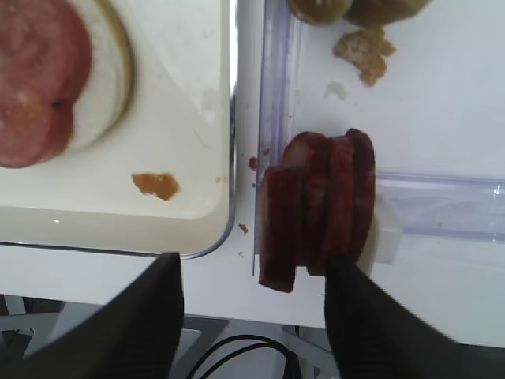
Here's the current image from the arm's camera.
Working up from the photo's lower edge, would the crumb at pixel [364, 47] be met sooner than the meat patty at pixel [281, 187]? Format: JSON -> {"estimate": "no"}
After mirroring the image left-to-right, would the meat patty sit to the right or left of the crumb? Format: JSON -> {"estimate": "right"}
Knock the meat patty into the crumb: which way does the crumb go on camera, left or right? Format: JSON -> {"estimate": "right"}
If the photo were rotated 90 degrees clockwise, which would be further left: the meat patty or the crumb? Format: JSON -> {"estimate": "the meat patty"}
